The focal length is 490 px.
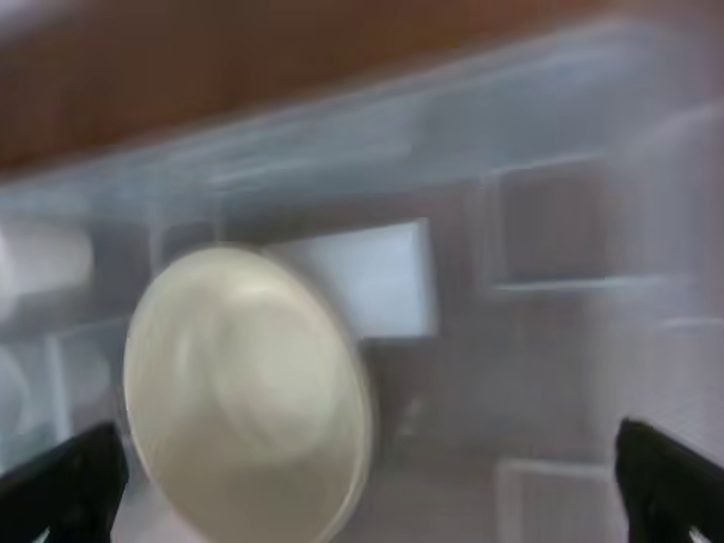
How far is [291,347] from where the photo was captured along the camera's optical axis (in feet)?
1.088

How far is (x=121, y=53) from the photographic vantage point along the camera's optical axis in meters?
0.417

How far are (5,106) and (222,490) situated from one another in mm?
456

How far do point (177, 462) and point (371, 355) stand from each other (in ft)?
0.542

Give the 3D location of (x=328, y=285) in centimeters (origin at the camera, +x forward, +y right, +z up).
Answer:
(33.7, -2.3, -1.0)

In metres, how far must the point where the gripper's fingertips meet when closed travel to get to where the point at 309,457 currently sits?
0.246

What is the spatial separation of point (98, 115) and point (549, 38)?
1.246 ft

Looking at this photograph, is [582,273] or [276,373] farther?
[276,373]

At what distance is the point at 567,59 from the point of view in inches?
10.27

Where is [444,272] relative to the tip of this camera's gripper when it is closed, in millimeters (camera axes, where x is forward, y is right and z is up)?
(204, 51, 34)

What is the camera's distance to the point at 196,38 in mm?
378

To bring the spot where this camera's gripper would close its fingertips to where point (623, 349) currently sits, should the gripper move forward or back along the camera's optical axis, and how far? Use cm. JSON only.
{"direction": "forward", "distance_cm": 16.4}

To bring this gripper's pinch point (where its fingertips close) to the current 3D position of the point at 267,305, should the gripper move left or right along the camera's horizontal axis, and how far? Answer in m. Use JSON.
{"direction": "left", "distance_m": 0.063}

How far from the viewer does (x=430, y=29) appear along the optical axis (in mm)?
294

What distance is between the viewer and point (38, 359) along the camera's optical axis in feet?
1.645

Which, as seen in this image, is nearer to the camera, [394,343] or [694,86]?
[694,86]

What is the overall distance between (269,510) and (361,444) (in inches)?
3.35

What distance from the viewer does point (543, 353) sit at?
0.277 meters

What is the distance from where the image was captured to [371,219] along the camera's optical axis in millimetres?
318

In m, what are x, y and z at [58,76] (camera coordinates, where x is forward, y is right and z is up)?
(0.459, -0.289, 0.186)

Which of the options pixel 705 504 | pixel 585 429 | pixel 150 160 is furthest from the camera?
pixel 150 160

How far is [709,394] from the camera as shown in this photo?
243mm

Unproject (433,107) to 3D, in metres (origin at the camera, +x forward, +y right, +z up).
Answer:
(0.295, 0.043, 0.099)

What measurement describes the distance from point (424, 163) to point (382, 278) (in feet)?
0.252

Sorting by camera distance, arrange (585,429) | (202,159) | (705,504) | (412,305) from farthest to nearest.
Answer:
(202,159), (412,305), (585,429), (705,504)

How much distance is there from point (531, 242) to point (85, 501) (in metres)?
0.245
